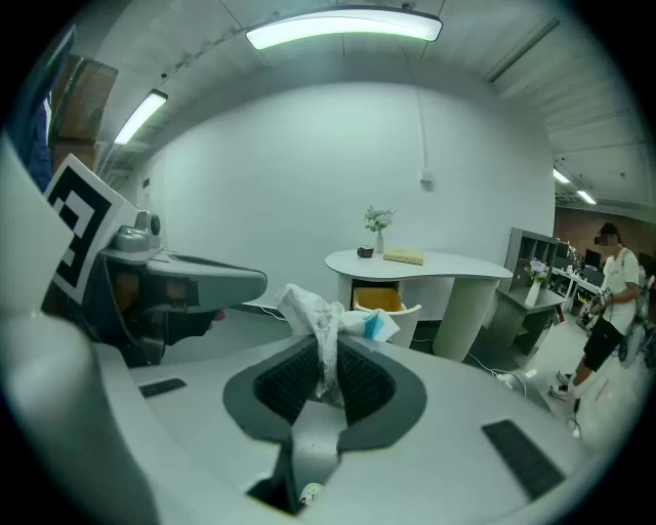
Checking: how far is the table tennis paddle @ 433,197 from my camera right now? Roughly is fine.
I can't see the table tennis paddle here.
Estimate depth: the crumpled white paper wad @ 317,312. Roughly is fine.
11 cm
